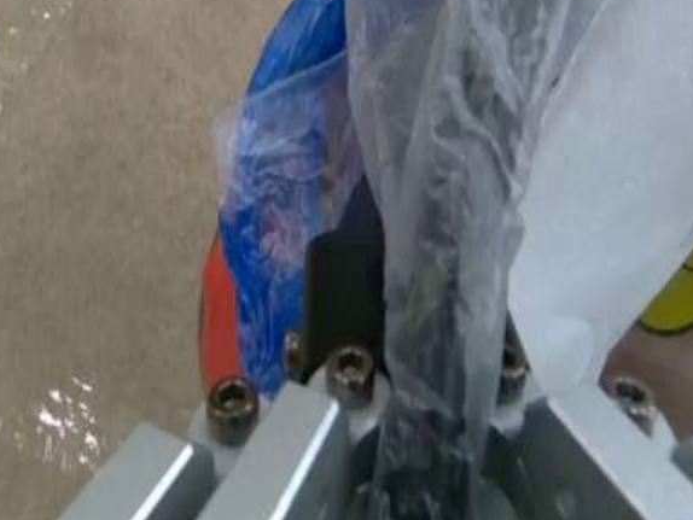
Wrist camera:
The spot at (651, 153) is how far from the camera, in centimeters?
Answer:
approx. 13.4cm
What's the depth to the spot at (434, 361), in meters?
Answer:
approx. 0.089m
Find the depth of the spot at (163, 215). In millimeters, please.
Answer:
approx. 447mm
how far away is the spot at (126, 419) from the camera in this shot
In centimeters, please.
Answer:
approx. 38.8cm
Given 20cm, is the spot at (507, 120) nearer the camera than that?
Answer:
yes
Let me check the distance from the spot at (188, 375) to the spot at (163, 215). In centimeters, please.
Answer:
approx. 9.7cm
